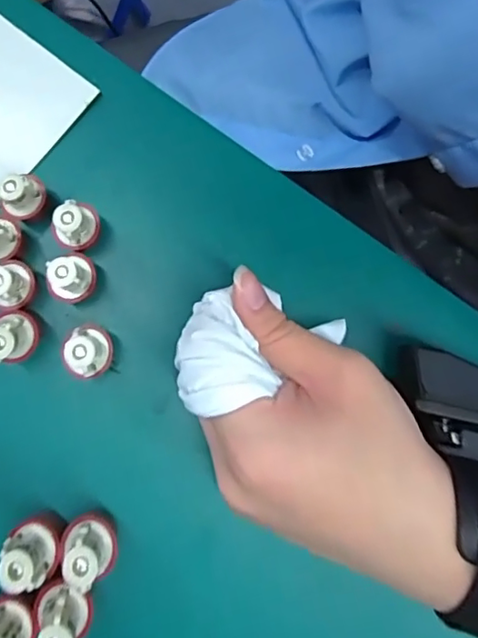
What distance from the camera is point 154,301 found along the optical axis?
29.7cm

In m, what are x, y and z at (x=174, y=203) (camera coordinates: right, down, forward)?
(-0.036, -0.065, 0.302)

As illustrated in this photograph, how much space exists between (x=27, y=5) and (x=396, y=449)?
298 millimetres

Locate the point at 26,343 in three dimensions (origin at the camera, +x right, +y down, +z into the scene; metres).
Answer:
(-0.100, 0.010, 0.262)

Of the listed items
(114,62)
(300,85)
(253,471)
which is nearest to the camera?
(253,471)

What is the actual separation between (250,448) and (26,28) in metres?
0.256

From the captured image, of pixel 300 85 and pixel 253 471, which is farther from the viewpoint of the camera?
pixel 300 85

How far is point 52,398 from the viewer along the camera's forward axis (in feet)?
0.944

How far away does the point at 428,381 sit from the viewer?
27.1 cm

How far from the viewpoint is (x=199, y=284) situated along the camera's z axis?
302 mm

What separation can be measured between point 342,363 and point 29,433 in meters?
0.153

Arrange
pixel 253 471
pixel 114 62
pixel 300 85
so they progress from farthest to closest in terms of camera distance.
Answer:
pixel 300 85, pixel 114 62, pixel 253 471

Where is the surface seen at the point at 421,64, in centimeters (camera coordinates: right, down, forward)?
(8.6, -12.0, 25.3)

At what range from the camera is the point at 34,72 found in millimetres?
287

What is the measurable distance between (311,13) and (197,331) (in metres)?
0.266

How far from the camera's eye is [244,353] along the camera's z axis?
0.753 feet

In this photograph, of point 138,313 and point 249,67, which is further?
point 249,67

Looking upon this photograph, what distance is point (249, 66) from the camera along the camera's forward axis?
1.266 feet

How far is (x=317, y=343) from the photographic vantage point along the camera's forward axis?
0.251 metres

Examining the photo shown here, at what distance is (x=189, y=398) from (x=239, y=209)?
11.8 centimetres

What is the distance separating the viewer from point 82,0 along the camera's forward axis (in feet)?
2.774

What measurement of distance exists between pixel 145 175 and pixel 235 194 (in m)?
0.051

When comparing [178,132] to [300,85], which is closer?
[178,132]
